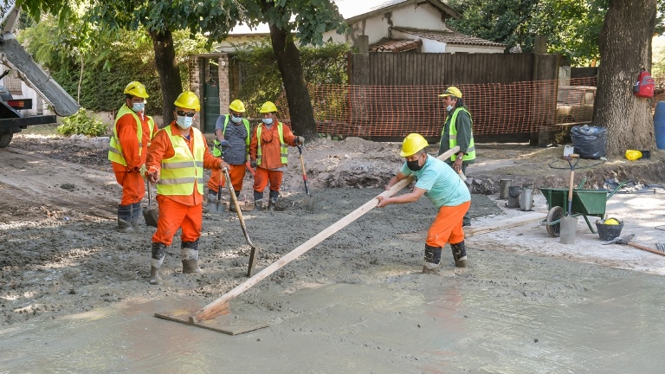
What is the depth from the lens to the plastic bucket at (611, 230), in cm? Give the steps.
Opposite edges: (595, 225), (623, 225)
Actual size parallel to the image plane ≈ 31.3 cm
Size in the image = 623 − 595 = 28 px
Focal length ≈ 780 px
Distance from the camera = focal length × actual size / size in the image = 780 × 31.3 / 28 = 871.9 cm
